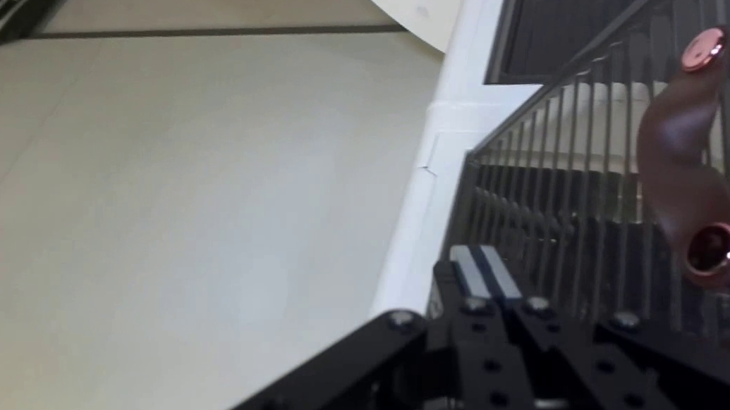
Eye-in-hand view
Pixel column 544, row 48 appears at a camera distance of 40 cm.
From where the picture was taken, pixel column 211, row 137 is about 94 cm away.
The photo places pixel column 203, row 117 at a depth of 98 cm.
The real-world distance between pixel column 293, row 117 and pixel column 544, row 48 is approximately 57 cm.
